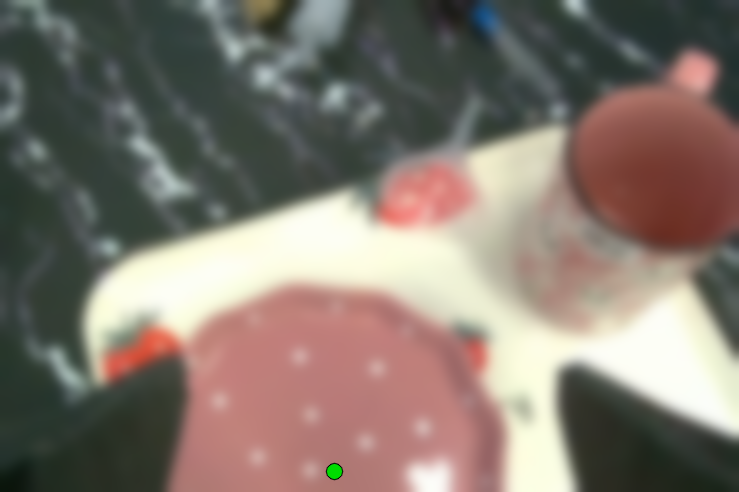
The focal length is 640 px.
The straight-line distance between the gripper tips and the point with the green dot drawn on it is 20.2 centimetres.
